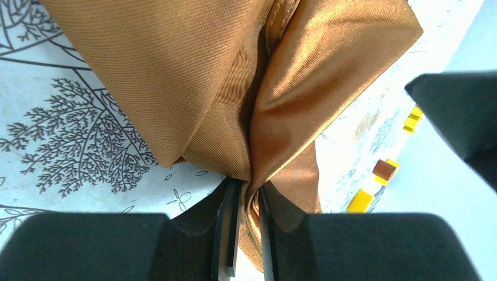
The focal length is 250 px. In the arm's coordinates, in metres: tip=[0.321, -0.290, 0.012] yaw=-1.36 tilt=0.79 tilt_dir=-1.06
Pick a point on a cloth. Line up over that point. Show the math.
Cloth: at (285, 77)
Where the gripper would land: (239, 170)
Gap right in the picture ≈ 0.010 m
Gap up in the picture ≈ 0.061 m
Picture right, in the arm's axes = (cos(yaw), sin(yaw)) = (cos(-1.36), sin(-1.36)) = (0.209, -0.978)
Picture up, in the arm's axes = (-sin(yaw), cos(yaw)) = (0.978, 0.209)
Move = gap right × picture right + gap up × picture up = 0.010 × (0.209, -0.978) + 0.061 × (0.978, 0.209) = (0.062, 0.003) m
Target = tip + move = (0.321, -0.290) + (0.062, 0.003) = (0.383, -0.287) m
Distance to move = √(0.062² + 0.003²) = 0.062 m
Lined up already (within 0.02 m)? 0.062 ≥ 0.02, so no
